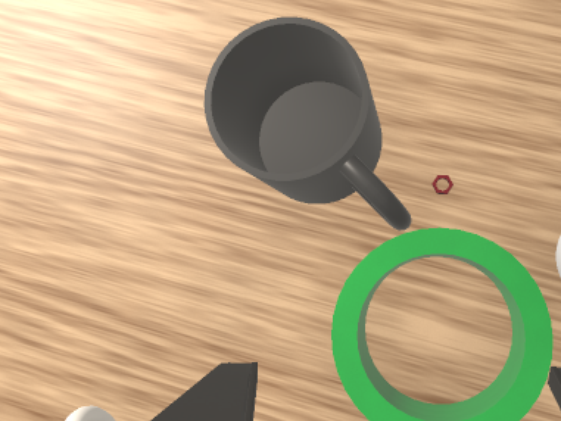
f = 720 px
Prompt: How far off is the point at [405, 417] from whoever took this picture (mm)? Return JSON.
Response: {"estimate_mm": 327}

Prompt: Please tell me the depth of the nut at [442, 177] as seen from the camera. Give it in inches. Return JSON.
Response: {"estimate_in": 14.8}

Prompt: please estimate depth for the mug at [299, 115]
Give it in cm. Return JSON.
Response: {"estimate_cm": 39.5}

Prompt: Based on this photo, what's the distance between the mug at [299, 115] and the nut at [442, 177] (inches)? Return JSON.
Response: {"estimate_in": 3.3}

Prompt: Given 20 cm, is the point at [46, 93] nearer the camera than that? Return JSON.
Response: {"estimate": false}

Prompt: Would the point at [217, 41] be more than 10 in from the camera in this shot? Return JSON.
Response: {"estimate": true}

